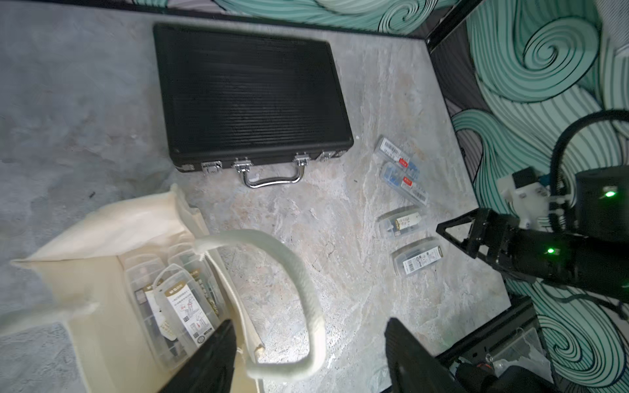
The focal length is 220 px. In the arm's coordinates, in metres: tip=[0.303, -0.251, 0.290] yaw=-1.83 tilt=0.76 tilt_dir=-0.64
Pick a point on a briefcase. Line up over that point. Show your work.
Briefcase: at (252, 95)
Where the gripper would land: (252, 274)
Offset right in the picture: about -0.020 m
Offset up in the picture: about 0.266 m
Picture right, in the arm's axes = (cos(yaw), sin(yaw)) = (cos(-1.83), sin(-1.83)) = (-0.256, -0.967)
Picture up, in the arm's axes = (-sin(yaw), cos(yaw)) = (0.967, -0.256)
Move = offset right * picture right + offset up * picture up = -0.020 * (-0.256, -0.967) + 0.266 * (0.967, -0.256) = (0.262, -0.049) m
New position = tip + move = (0.303, -0.251) + (0.262, -0.049) = (0.565, -0.300) m
Length of the move = sqrt(0.262^2 + (-0.049)^2) = 0.267 m
Lined up before moving (within 0.02 m)? 0.267 >= 0.02, so no
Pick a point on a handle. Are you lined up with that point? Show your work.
Handle: at (312, 299)
Where the gripper would land: (252, 274)
Offset right in the picture: about 0.012 m
Offset up in the picture: about 0.003 m
Picture right, in the arm's axes = (cos(yaw), sin(yaw)) = (cos(-1.83), sin(-1.83)) = (-0.256, -0.967)
Picture up, in the arm's axes = (-sin(yaw), cos(yaw)) = (0.967, -0.256)
Move = offset right * picture right + offset up * picture up = 0.012 * (-0.256, -0.967) + 0.003 * (0.967, -0.256) = (0.000, -0.012) m
New position = tip + move = (0.303, -0.251) + (0.000, -0.012) = (0.303, -0.263) m
Length of the move = sqrt(0.000^2 + (-0.012)^2) = 0.012 m
Lined up (within 0.02 m)? 0.012 < 0.02, so yes
